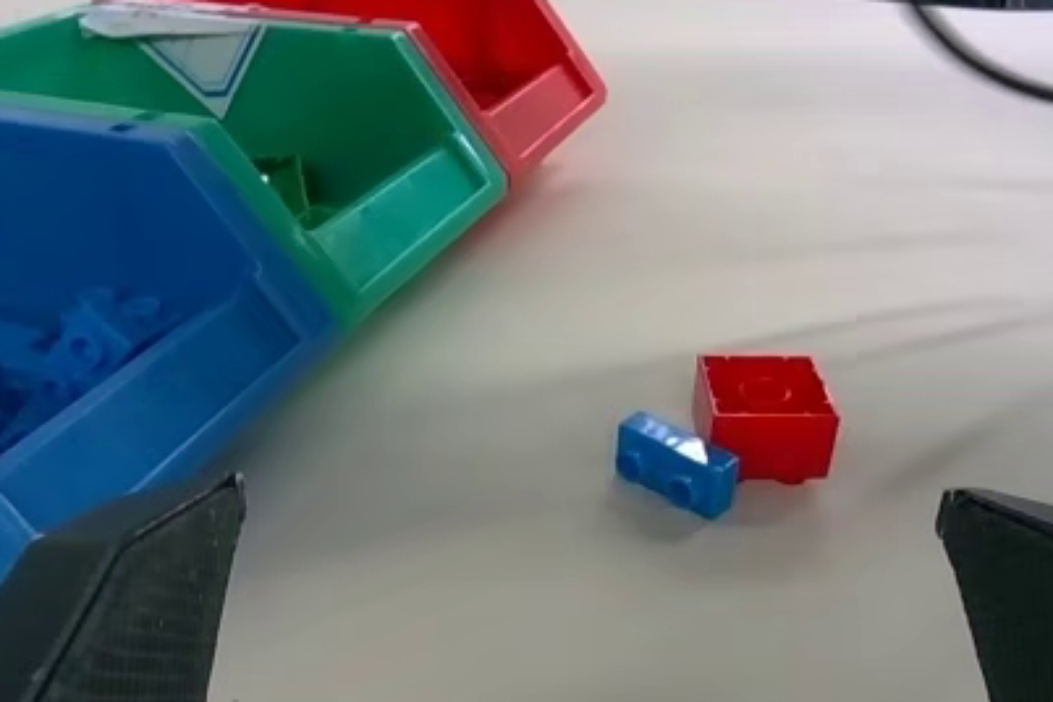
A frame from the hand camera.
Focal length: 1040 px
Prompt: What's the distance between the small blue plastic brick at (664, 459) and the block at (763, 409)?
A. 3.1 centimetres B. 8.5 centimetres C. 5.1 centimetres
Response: A. 3.1 centimetres

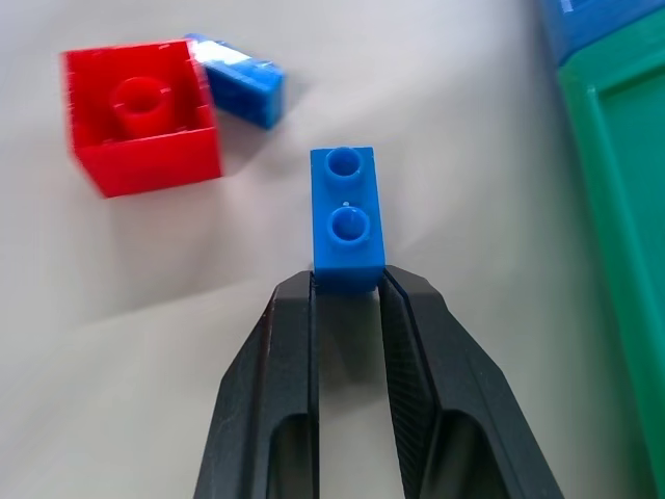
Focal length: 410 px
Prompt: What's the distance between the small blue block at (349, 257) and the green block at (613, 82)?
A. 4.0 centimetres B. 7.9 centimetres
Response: B. 7.9 centimetres

